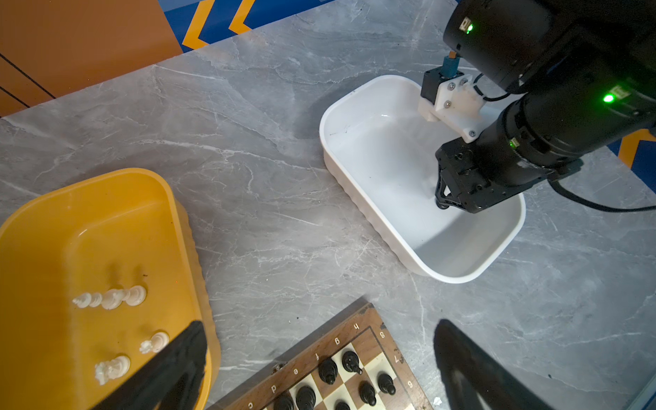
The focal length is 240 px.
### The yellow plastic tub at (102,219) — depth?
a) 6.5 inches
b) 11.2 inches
b

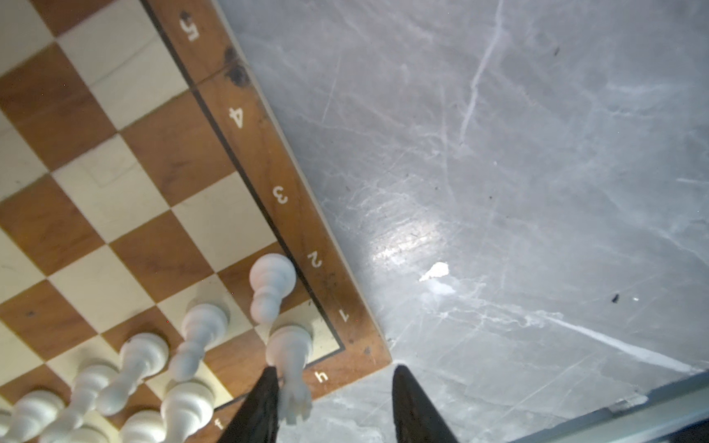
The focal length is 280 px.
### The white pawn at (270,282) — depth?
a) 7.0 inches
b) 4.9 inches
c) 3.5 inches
c

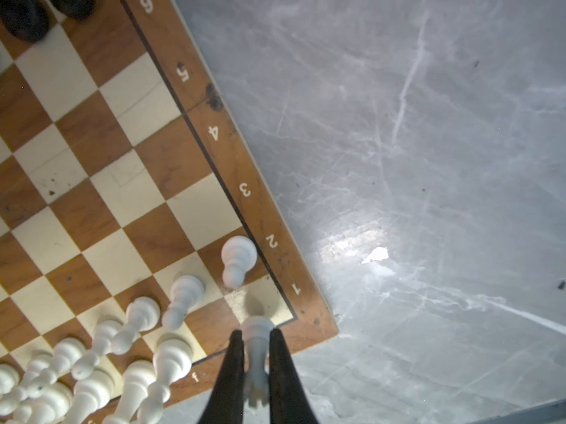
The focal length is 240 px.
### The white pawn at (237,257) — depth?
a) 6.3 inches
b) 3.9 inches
b

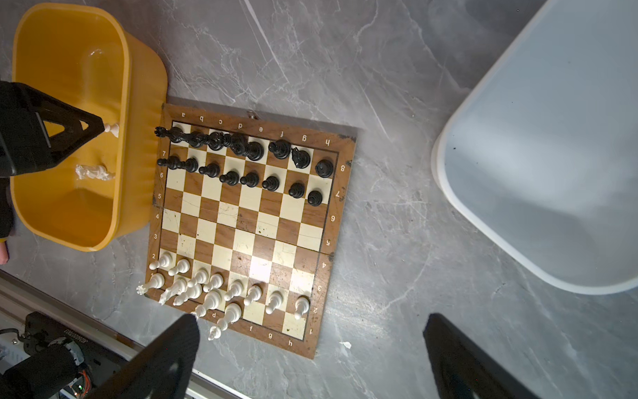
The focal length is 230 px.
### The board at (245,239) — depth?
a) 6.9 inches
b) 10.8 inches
b

